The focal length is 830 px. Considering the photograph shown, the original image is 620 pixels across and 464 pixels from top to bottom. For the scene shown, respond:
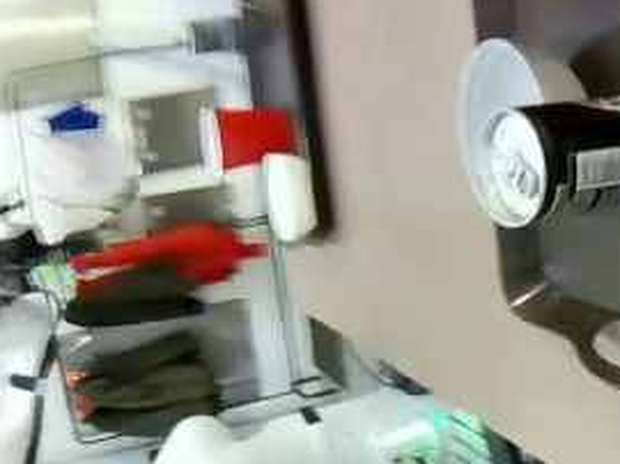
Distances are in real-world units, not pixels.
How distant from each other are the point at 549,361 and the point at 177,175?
390.7 cm

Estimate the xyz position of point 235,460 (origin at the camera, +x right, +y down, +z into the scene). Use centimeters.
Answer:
(-10.7, 31.0, 111.0)

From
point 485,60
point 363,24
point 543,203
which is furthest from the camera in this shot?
point 363,24

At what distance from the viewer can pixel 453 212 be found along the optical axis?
706mm

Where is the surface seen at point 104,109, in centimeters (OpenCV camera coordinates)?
(-107.6, -65.8, 424.5)

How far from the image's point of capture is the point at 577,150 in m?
0.336

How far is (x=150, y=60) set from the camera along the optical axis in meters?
4.269

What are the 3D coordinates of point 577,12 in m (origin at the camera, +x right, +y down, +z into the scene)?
(0.158, -0.138, 0.479)

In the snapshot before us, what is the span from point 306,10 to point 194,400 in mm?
3496

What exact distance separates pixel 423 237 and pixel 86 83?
146.94 inches

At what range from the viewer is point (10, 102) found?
410.8 cm

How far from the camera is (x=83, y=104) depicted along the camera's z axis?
4205 millimetres

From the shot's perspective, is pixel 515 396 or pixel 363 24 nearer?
pixel 515 396

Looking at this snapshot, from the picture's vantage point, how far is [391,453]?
1.185 m

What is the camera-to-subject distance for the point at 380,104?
2.746ft

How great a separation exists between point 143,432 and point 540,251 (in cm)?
393.4

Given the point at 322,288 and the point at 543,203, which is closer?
the point at 543,203

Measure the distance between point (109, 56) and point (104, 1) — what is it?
0.295 metres

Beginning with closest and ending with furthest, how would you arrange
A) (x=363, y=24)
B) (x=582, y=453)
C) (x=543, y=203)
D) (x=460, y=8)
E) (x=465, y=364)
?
1. (x=543, y=203)
2. (x=582, y=453)
3. (x=460, y=8)
4. (x=465, y=364)
5. (x=363, y=24)

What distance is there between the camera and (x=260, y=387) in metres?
4.676

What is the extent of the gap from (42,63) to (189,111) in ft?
2.700

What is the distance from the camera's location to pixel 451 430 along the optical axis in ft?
3.809

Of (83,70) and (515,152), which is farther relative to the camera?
(83,70)
